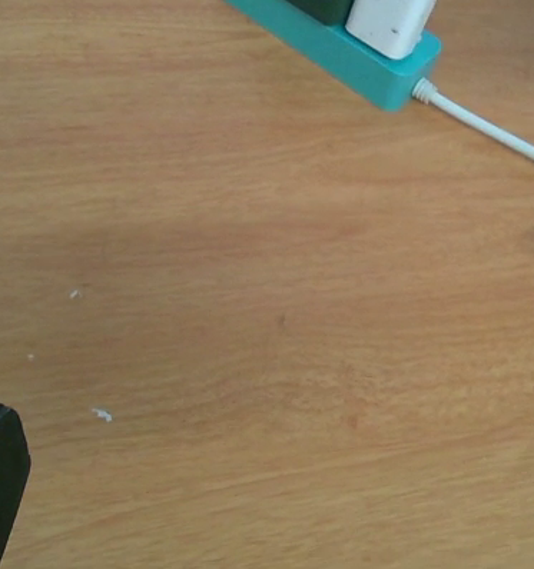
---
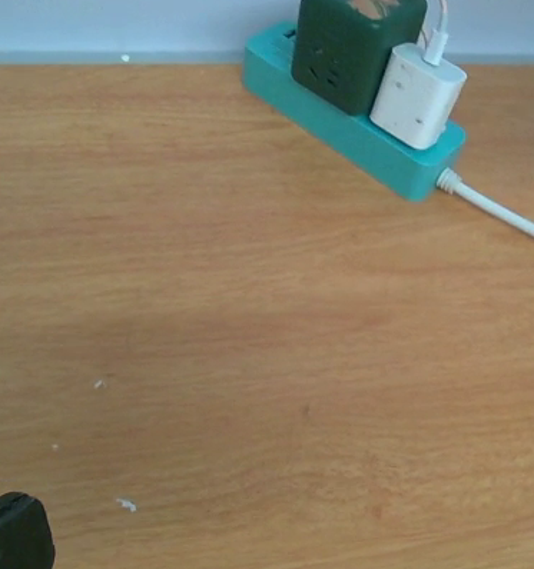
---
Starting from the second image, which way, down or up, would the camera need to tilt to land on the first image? down
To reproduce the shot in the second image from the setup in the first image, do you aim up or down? up
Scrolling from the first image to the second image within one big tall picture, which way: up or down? up
